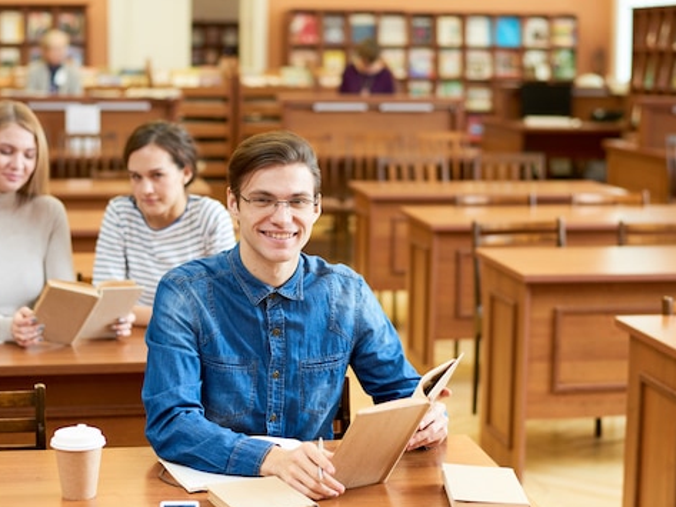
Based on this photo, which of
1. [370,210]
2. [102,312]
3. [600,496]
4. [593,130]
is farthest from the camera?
[593,130]

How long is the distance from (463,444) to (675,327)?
1.21m

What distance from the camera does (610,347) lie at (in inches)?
180

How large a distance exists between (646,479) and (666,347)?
0.44 metres

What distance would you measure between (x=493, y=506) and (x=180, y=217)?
1.95 m

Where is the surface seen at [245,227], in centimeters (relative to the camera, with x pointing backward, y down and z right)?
(-224, -5, -17)

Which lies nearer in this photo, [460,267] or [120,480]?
[120,480]

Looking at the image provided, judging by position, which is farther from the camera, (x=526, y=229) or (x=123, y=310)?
(x=526, y=229)

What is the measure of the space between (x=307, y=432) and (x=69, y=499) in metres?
0.49

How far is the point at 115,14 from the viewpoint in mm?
14118

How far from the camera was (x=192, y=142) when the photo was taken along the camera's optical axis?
12.3ft

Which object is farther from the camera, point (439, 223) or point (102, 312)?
point (439, 223)

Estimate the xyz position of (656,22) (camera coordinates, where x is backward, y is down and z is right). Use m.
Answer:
(-13.02, -2.38, 3.28)

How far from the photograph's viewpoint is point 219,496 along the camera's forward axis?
200cm

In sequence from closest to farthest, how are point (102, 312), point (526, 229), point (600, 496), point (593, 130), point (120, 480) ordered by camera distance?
point (120, 480) < point (102, 312) < point (600, 496) < point (526, 229) < point (593, 130)

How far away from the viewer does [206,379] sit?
2.28 metres

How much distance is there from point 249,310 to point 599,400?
103 inches

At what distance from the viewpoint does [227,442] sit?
2.13 meters

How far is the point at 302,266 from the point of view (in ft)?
7.62

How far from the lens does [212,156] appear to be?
38.3 ft

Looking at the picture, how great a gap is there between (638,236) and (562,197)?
1198 mm

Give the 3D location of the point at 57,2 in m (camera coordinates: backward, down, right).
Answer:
(-13.75, -2.76, -3.07)

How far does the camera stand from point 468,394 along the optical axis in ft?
18.8
